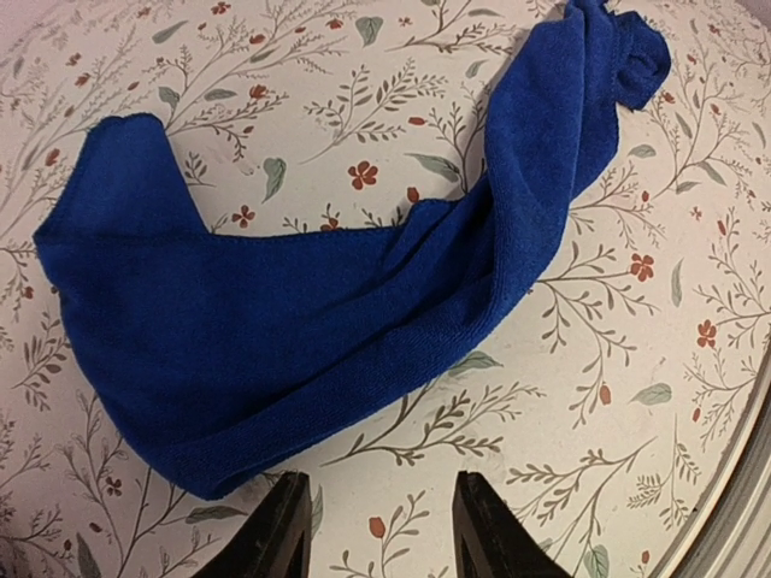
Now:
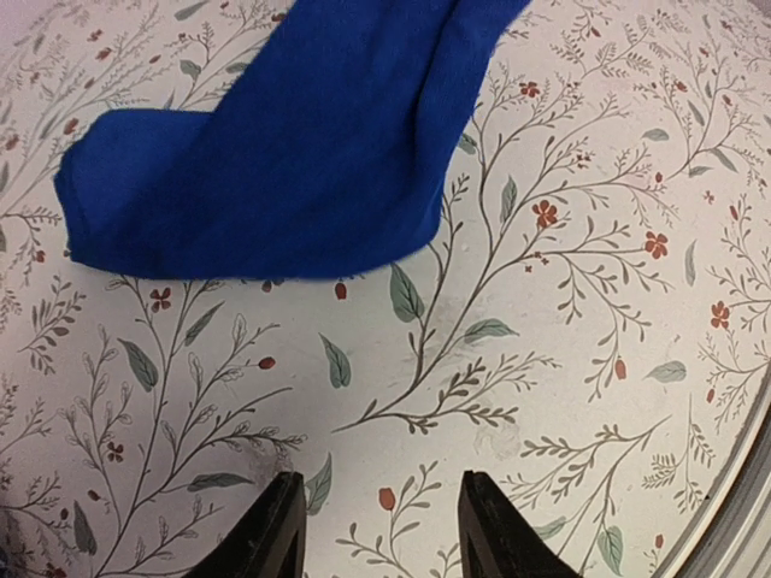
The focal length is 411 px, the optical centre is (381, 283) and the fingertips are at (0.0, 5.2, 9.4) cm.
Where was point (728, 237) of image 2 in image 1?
[715, 254]
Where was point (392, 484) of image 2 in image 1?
[381, 513]
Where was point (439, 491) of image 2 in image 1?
[427, 519]
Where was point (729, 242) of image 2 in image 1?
[716, 259]
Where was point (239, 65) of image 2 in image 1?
[217, 92]
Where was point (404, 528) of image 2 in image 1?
[394, 554]
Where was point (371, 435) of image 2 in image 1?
[360, 467]
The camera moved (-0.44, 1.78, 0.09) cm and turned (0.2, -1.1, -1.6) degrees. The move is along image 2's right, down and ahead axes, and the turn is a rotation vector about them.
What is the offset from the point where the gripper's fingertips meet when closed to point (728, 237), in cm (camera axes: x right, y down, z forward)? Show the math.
Same point in image 1: (715, 254)
Lens distortion: too large to triangulate
Depth by eye ~ 20.3 cm
Right of the camera ~ 22.8 cm
Down from the camera ~ -3.0 cm
Offset = (right, down, depth) - fingertips = (22.8, -3.0, 20.3) - (0.0, 5.2, 9.4) = (22.8, -8.2, 10.9) cm
If I closed now, would that point be between the fingertips? no
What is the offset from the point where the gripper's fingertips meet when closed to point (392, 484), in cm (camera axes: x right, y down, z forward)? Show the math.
Same point in image 1: (381, 513)
Lens distortion: too large to triangulate
Depth by eye ~ 17.2 cm
Right of the camera ~ 0.5 cm
Down from the camera ~ 9.2 cm
Offset = (right, down, depth) - fingertips = (0.5, 9.2, 17.2) - (0.0, 5.2, 9.4) = (0.5, 4.0, 7.8) cm
If I closed now, would that point be between the fingertips? no
